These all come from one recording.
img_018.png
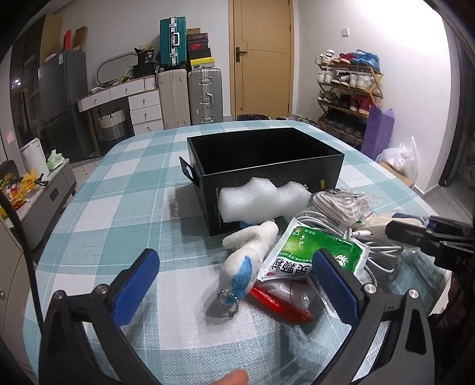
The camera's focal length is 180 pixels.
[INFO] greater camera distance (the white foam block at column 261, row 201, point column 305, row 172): Point column 305, row 172.
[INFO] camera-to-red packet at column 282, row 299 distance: 118 mm.
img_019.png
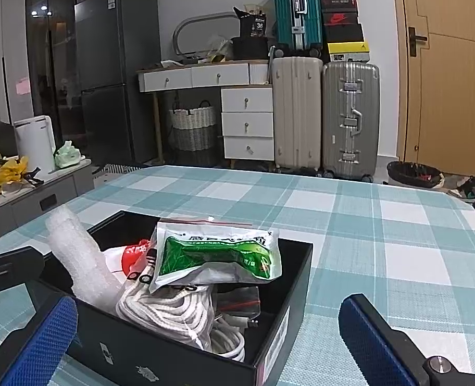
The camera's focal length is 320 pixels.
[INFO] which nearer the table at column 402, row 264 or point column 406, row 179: The table at column 402, row 264.
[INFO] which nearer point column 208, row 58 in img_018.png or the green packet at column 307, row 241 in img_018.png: The green packet at column 307, row 241 in img_018.png.
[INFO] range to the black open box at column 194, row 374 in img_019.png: 137 mm.
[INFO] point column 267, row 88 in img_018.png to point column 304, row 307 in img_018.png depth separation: 2088 mm.
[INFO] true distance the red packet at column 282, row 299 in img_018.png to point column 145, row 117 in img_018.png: 2028 mm.
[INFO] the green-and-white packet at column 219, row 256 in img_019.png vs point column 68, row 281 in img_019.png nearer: The green-and-white packet at column 219, row 256 in img_019.png.
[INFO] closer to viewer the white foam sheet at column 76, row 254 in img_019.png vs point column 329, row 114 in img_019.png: The white foam sheet at column 76, row 254 in img_019.png.
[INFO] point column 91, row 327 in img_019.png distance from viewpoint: 160 mm.
